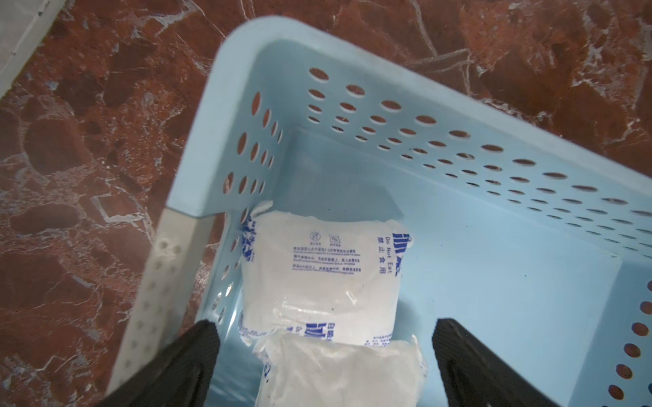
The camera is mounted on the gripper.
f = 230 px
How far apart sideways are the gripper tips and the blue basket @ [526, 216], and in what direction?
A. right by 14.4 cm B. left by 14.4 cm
A
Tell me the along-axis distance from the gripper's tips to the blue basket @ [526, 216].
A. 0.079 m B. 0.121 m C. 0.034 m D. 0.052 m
A
